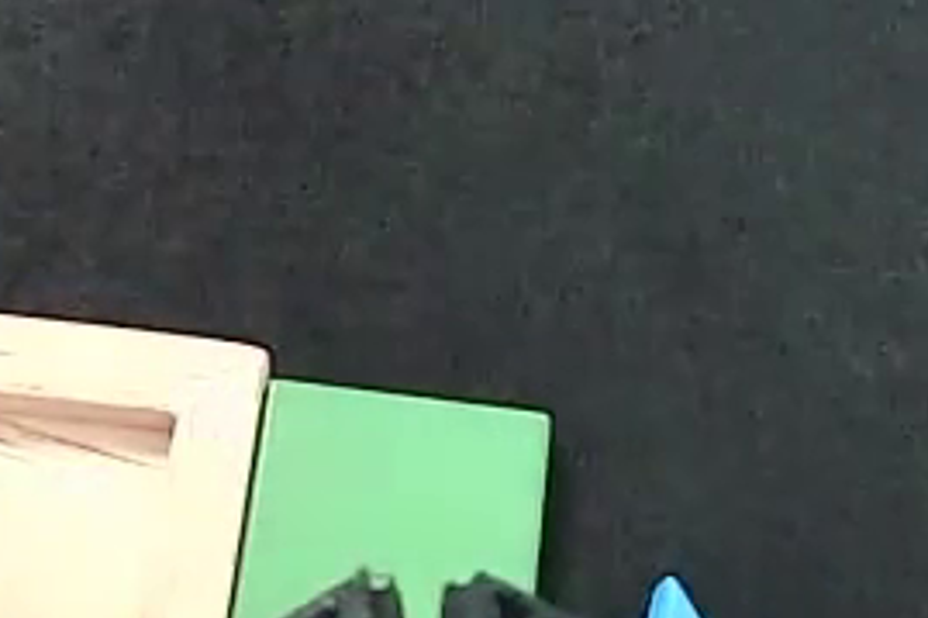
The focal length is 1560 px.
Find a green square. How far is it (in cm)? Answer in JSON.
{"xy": [422, 491], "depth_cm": 18.9}
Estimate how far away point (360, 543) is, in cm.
18.6
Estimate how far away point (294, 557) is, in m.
0.184
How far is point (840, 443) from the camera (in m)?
0.206
